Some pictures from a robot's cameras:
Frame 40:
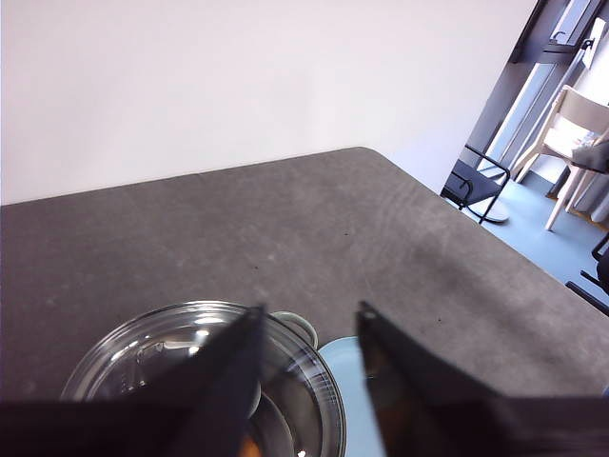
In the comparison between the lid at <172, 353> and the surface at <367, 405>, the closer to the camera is the lid at <172, 353>.
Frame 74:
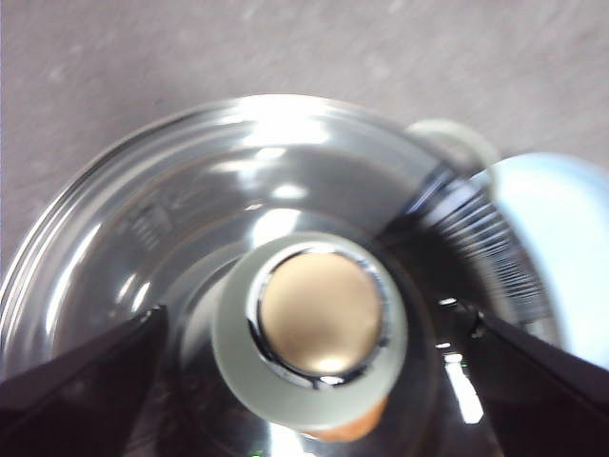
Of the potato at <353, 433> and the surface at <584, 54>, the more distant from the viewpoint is the surface at <584, 54>.
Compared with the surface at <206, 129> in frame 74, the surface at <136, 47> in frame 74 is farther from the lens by 0.17 m.
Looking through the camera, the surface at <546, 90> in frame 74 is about 0.44 m away.
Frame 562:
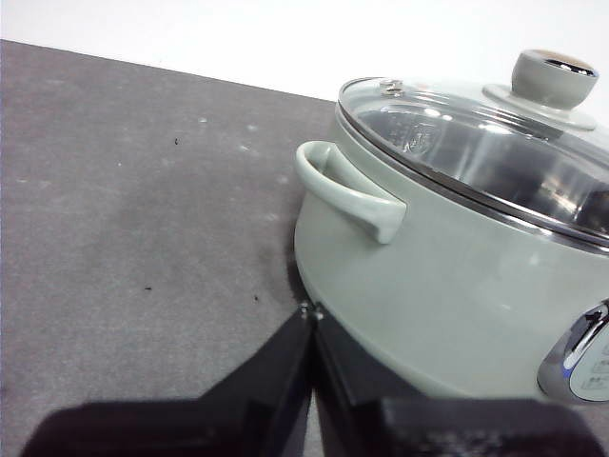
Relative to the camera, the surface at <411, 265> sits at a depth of 0.22 m.
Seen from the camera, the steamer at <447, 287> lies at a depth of 0.21 m.
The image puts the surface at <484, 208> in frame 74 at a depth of 0.22 m.
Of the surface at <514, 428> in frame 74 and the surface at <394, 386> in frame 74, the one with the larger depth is the surface at <394, 386> in frame 74.
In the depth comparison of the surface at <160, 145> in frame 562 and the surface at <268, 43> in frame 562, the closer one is the surface at <160, 145> in frame 562.
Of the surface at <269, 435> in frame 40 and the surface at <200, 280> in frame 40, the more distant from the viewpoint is the surface at <200, 280> in frame 40.
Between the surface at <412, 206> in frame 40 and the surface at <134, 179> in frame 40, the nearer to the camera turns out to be the surface at <134, 179> in frame 40.
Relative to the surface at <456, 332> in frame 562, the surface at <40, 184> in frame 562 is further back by 0.14 m.
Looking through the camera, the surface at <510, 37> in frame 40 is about 1.40 m away.
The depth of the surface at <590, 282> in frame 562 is 0.20 m.
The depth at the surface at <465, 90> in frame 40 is 1.45 m.
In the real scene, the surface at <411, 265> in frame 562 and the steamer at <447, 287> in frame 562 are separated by 0.02 m, point to point.
